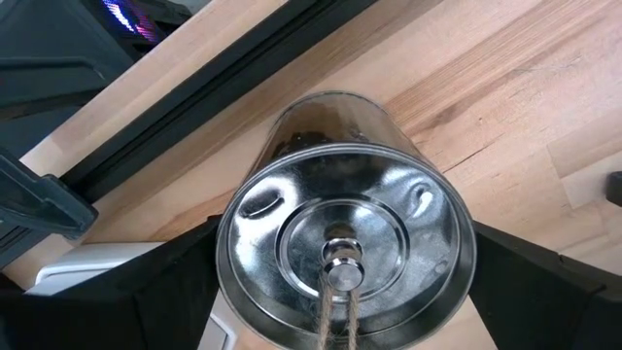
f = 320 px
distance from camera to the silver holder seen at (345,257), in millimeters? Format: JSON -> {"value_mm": 80}
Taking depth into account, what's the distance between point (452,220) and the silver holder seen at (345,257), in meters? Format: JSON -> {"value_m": 0.032}
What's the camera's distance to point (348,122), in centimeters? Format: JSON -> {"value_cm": 9.9}
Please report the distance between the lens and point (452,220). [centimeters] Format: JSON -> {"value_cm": 8.6}
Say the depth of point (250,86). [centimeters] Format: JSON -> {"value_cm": 14.3}
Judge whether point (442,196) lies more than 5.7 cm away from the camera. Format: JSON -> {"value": true}
